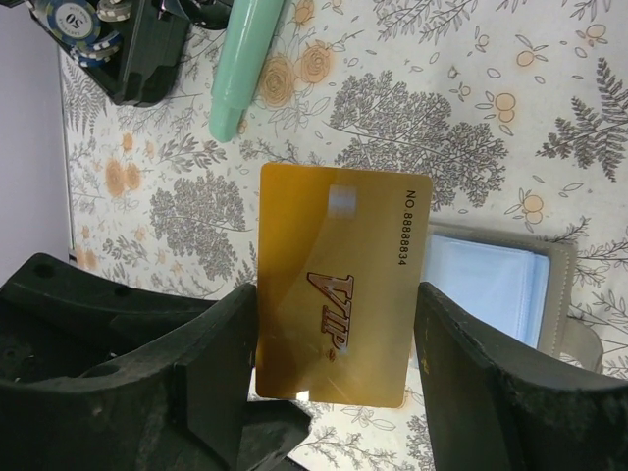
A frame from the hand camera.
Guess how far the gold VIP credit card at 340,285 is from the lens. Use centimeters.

13.5 centimeters

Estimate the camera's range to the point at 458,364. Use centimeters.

8.8 centimeters

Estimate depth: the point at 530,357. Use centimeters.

7.9 centimeters

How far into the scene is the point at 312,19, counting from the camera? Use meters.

0.308 meters

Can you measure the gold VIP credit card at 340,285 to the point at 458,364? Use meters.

0.053 meters

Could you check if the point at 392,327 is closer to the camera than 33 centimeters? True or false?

true

